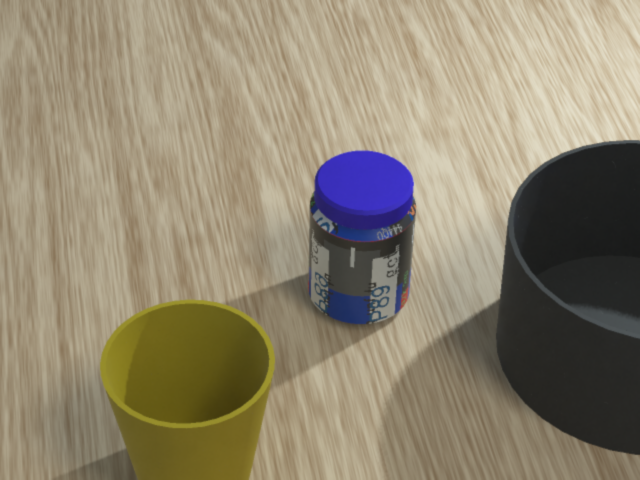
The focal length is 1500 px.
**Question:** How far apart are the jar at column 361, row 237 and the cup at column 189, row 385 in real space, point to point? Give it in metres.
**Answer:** The vector from the jar at column 361, row 237 to the cup at column 189, row 385 has a length of 0.131 m.

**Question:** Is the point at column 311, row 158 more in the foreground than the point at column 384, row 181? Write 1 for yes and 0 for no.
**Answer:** 0

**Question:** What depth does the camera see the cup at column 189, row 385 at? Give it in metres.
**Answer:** From the viewpoint of this photo, the cup at column 189, row 385 is 0.839 m away.

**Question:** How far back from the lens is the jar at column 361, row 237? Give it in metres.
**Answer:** The jar at column 361, row 237 lies at roughly 0.867 m from the camera.

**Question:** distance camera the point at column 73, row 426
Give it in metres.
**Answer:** Looking through the camera, the point at column 73, row 426 is about 0.857 m away.

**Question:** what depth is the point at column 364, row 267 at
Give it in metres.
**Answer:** In this image, the depth of the point at column 364, row 267 is roughly 0.881 m.

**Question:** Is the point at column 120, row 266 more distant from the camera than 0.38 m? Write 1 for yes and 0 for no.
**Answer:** 1

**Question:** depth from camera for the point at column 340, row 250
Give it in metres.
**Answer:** The estimated depth of the point at column 340, row 250 from the camera is 0.875 m.

